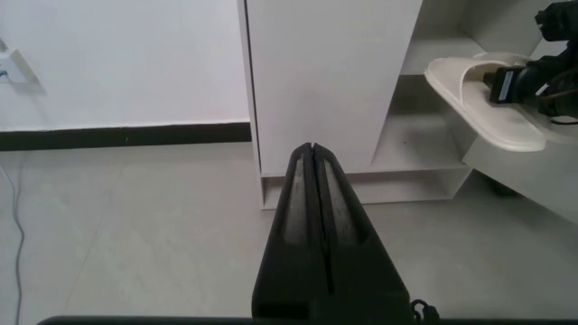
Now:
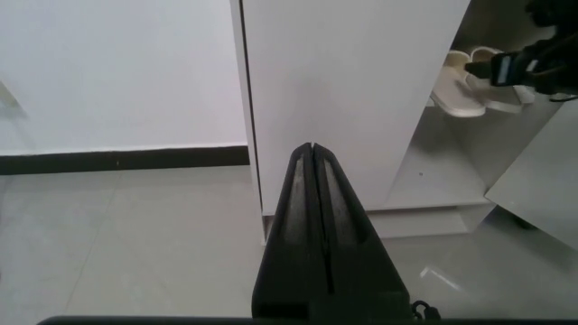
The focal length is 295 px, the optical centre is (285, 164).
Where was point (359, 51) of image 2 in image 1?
[342, 16]
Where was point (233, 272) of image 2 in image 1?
[235, 232]
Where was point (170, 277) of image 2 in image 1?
[177, 237]
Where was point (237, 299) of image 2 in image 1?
[239, 255]
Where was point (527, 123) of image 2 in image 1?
hidden
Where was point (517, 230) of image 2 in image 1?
[493, 197]
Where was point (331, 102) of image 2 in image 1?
[320, 63]
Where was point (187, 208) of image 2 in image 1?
[192, 178]
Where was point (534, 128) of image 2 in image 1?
hidden
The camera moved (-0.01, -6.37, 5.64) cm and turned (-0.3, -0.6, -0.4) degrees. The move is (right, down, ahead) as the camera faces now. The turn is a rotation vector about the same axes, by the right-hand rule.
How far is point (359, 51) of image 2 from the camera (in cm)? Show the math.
Match in image 1: (342, 16)
Lens distortion: small
Corrected for the turn = (342, 16) rotated by (0.3, 0.6, 0.4) degrees = (346, 14)
Shift in y = 14 - 51 = -37 px
Pixels from centre = 14 - 164 = -150 px
Depth = (focal length * move down - pixels from centre * move ahead) / shift = (295 * (-6.37) - (-150) * 5.64) / (-37) = (-1879.15 - (-846)) / (-37) = -1033.15 / (-37) = 27.9 cm
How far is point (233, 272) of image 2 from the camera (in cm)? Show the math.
Match in image 1: (235, 232)
Lens distortion: small
Corrected for the turn = (235, 232) rotated by (0.3, 0.6, 0.4) degrees = (238, 230)
Shift in y = 230 - 272 = -42 px
Pixels from centre = 230 - 164 = 66 px
Depth = (focal length * move down - pixels from centre * move ahead) / shift = (295 * (-6.37) - 66 * 5.64) / (-42) = (-1879.15 - 372.24) / (-42) = -2251.39 / (-42) = 53.6 cm
